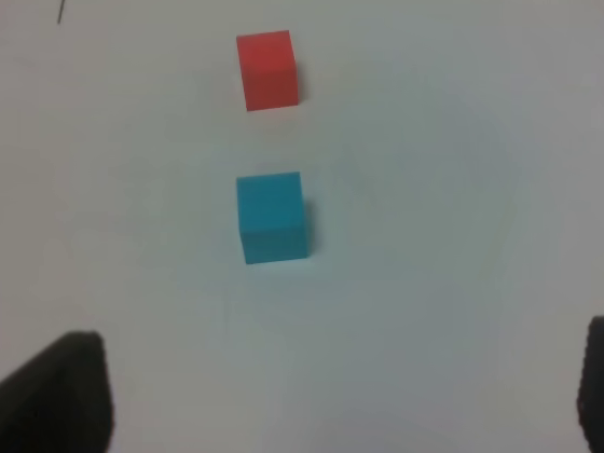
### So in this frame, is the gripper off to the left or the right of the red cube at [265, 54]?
Right.

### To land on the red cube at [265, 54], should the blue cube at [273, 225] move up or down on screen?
Up.

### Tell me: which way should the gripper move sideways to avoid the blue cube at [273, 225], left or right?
Right.

